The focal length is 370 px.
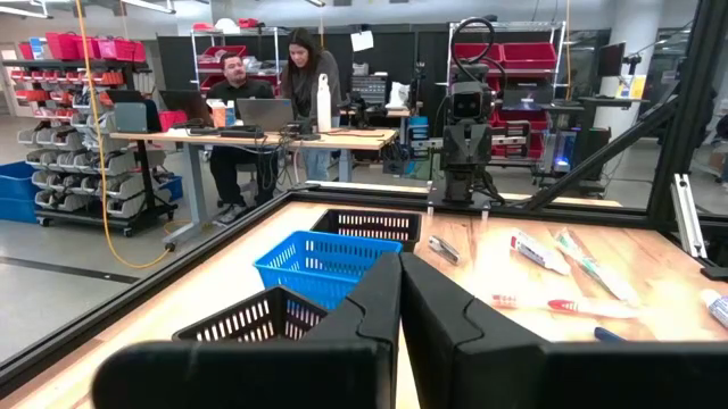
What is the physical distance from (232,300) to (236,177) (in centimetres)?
283.3

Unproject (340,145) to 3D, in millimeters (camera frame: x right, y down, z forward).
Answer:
(-145, -341, 2029)

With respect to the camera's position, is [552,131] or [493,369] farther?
[552,131]

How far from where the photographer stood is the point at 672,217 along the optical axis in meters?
0.644

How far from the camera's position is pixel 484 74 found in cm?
60.4

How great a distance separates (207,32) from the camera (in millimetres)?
4668

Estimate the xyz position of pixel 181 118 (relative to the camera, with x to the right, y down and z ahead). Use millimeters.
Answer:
(-1323, -637, 2611)

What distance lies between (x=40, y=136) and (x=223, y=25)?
273.8 centimetres

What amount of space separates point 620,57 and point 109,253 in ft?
14.100

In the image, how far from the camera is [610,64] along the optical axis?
3258 millimetres

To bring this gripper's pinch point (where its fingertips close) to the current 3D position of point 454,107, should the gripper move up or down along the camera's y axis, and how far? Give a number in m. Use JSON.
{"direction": "up", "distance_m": 0.175}

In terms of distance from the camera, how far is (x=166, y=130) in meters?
2.478

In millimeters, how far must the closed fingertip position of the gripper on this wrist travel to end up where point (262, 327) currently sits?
290

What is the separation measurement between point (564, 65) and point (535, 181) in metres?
1.218

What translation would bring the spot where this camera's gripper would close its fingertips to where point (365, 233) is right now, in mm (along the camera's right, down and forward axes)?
(-12, 23, 492)

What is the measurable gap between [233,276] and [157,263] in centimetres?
218.6

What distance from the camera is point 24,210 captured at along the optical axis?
2925 millimetres

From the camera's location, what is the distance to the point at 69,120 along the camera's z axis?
2578 mm

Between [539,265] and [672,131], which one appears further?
[672,131]

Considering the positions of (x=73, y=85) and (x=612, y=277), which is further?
(x=73, y=85)

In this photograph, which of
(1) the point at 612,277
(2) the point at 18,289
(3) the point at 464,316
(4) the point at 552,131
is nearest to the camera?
(3) the point at 464,316

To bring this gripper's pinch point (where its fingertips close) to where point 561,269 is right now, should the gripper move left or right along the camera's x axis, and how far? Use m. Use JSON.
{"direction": "right", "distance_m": 0.262}

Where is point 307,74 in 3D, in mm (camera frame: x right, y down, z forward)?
(-408, -917, 2523)

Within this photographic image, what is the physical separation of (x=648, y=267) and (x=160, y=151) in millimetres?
3197

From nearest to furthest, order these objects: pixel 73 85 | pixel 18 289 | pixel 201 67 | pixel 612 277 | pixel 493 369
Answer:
pixel 493 369, pixel 612 277, pixel 18 289, pixel 73 85, pixel 201 67

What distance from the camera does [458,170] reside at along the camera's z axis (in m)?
0.729

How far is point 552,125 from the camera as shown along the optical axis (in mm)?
3598
